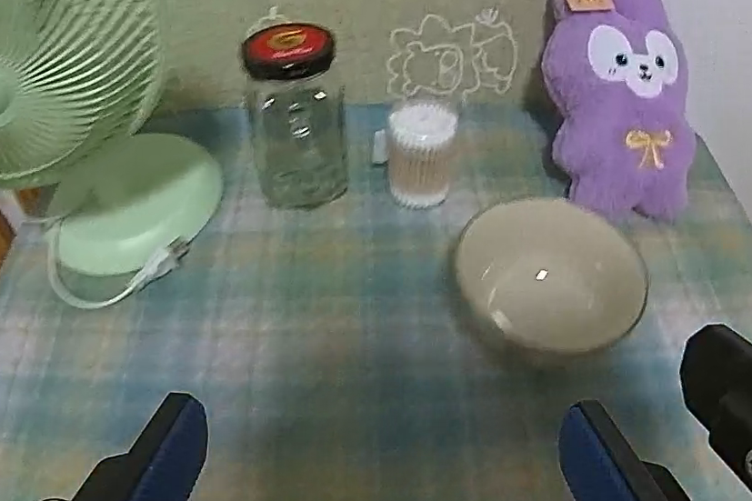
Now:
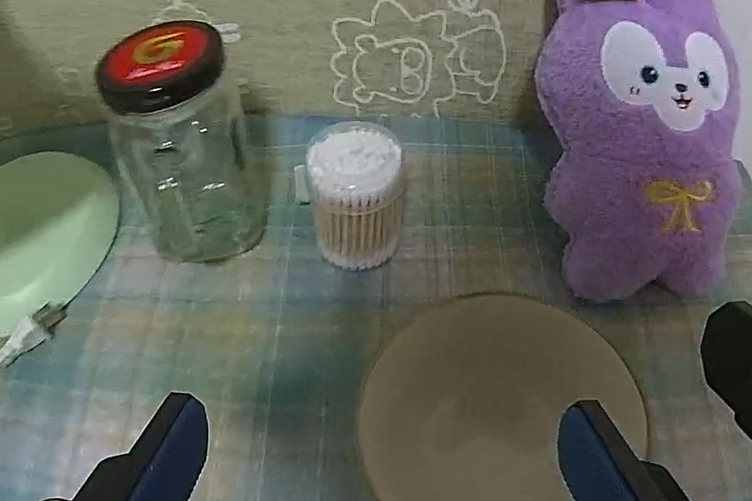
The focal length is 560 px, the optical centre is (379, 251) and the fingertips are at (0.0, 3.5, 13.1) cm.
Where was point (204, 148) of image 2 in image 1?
[317, 114]
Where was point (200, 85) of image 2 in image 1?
[321, 65]
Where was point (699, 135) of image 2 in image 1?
[659, 99]
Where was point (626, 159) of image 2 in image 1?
[609, 118]
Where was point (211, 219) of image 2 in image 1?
[317, 170]
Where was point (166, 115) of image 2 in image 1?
[299, 84]
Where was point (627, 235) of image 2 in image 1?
[614, 172]
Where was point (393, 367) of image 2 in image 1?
[466, 259]
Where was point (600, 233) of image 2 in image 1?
[596, 171]
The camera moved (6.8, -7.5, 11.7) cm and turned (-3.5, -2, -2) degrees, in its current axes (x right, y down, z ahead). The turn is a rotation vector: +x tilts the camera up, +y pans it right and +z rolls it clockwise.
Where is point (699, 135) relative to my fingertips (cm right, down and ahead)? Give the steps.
Same point in image 1: (659, 99)
Lens distortion: too large to triangulate
Estimated depth ≈ 27.6 cm
Right of the camera ≈ 18.2 cm
Down from the camera ≈ -6.6 cm
From the fingertips = (right, down, depth) − fingertips = (18.2, -6.6, 27.6) − (0.0, 3.5, 13.1) = (18.2, -10.1, 14.5) cm
Would closing now pinch that exact spot? no
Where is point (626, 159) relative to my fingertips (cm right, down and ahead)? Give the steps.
Same point in image 1: (609, 118)
Lens distortion: too large to triangulate
Estimated depth ≈ 28.7 cm
Right of the camera ≈ 13.7 cm
Down from the camera ≈ -5.1 cm
From the fingertips = (right, down, depth) − fingertips = (13.7, -5.1, 28.7) − (0.0, 3.5, 13.1) = (13.7, -8.6, 15.6) cm
Would closing now pinch that exact spot? no
